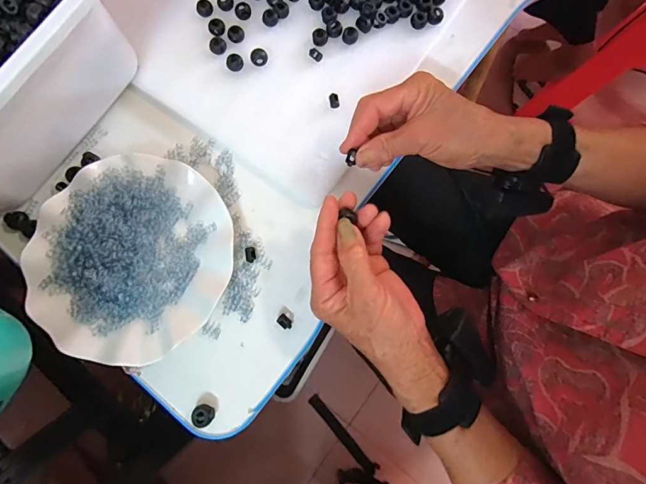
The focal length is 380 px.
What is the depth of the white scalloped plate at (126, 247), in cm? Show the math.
Endpoints: (126, 153), (126, 369)
Actual size ≈ 19.9 cm
Apparent size = 369 − 153 = 216 px
Depth = focal length × actual size ÷ apparent size = 380 × 19.9 ÷ 216 = 35.0 cm
